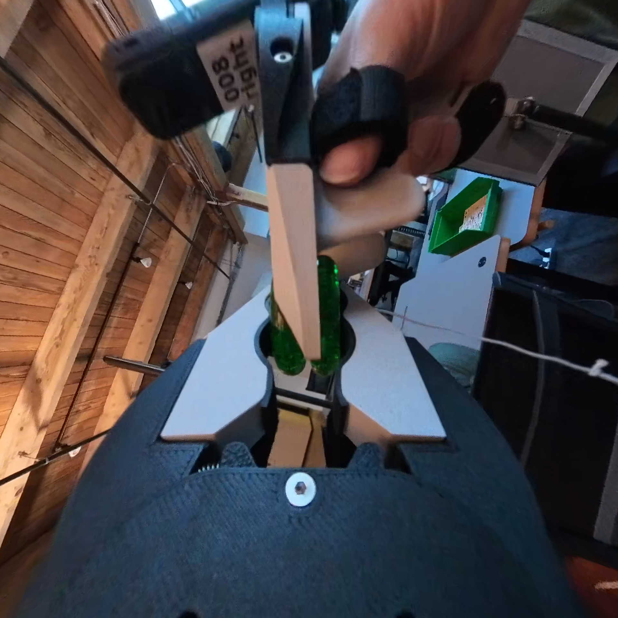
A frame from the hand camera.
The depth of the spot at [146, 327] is 352.2 centimetres.
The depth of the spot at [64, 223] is 220.1 centimetres.
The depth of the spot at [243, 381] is 7.8 centimetres.
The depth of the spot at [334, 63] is 10.6 centimetres.
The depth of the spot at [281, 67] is 8.5 centimetres.
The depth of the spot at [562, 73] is 51.6 centimetres.
